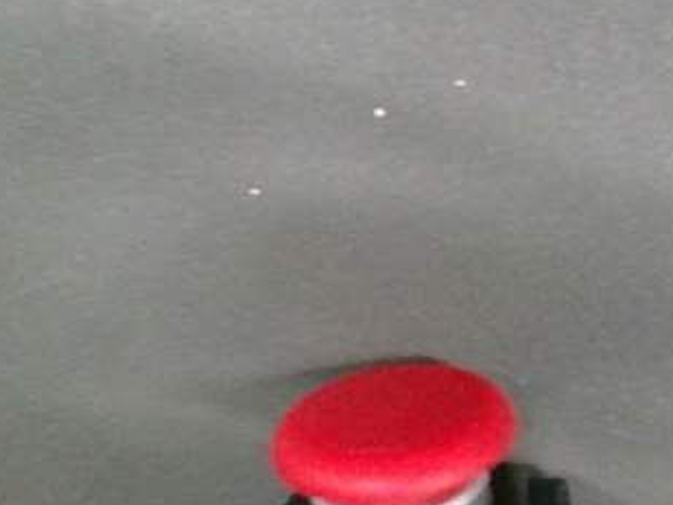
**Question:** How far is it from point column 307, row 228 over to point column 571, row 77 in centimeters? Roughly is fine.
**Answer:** Around 5 cm.

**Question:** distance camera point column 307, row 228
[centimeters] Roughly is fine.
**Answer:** Around 15 cm.

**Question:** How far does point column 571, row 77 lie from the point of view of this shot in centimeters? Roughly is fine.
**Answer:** Around 14 cm.

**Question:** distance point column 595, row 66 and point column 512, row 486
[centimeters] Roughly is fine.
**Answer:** Around 8 cm.

